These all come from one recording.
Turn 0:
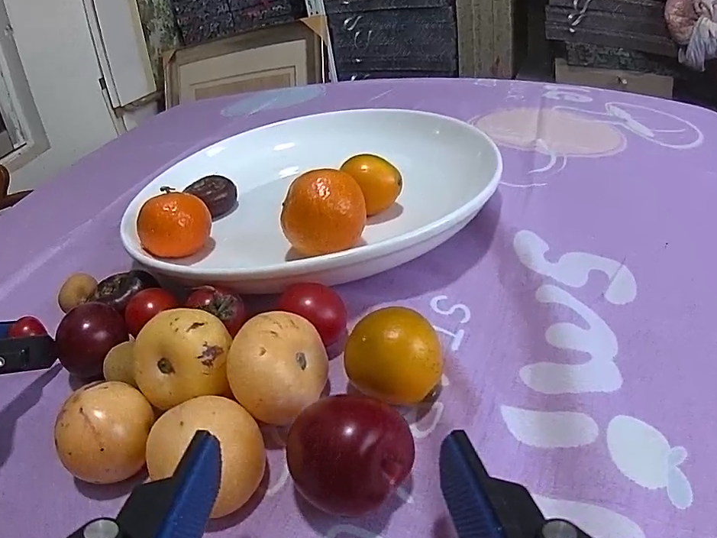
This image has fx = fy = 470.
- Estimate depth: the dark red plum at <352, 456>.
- 5.2 inches.
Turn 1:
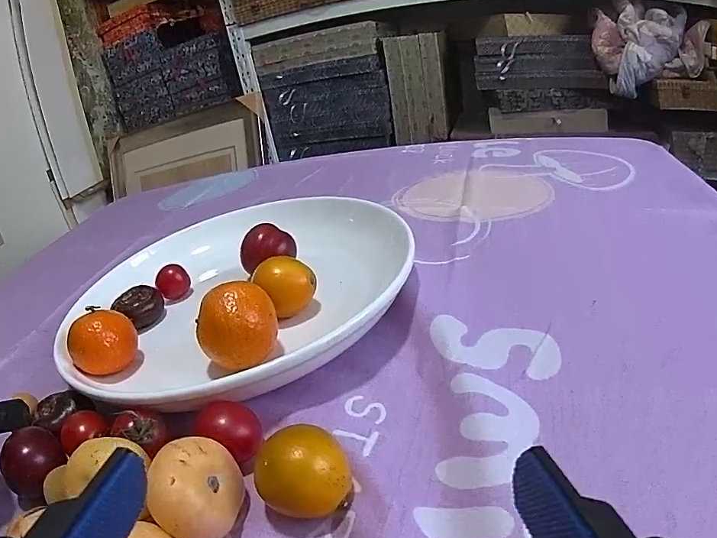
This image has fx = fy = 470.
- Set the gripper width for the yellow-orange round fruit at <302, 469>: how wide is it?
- 1.5 inches.
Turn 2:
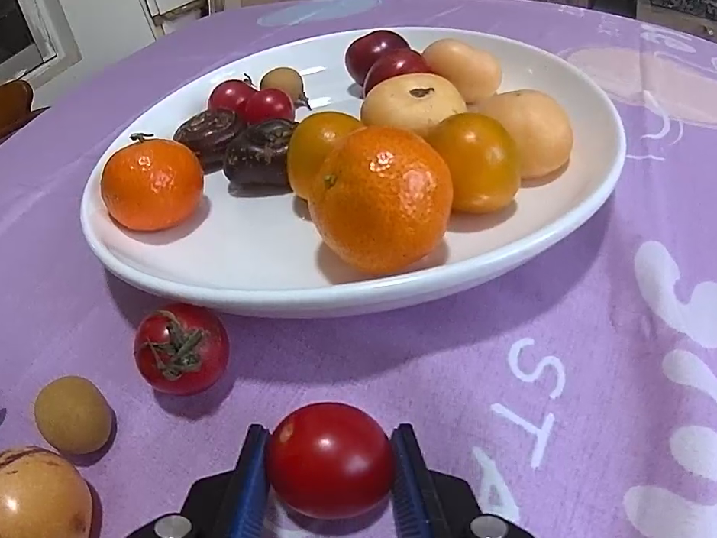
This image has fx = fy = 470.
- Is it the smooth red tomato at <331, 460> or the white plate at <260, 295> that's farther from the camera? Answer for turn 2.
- The white plate.
